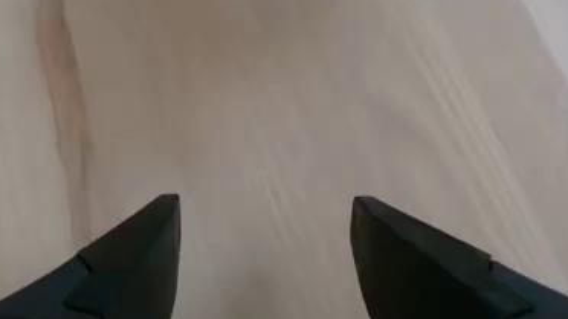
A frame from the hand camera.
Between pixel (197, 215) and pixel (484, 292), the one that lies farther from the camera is pixel (197, 215).
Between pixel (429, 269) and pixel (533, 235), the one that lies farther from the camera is pixel (533, 235).
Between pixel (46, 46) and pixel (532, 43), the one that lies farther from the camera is pixel (532, 43).
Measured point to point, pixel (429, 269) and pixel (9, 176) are 102 millimetres apart.
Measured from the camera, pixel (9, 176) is 120 millimetres away.
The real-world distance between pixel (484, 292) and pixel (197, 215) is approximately 82 millimetres.
